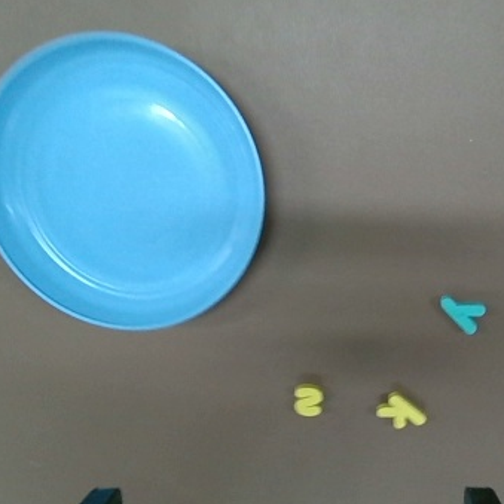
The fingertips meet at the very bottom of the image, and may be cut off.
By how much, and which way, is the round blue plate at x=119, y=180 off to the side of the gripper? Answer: Left by 0.138 m.
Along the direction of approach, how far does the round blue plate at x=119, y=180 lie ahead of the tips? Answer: Roughly 0.247 m.
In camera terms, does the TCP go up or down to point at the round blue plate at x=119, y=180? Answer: Up.
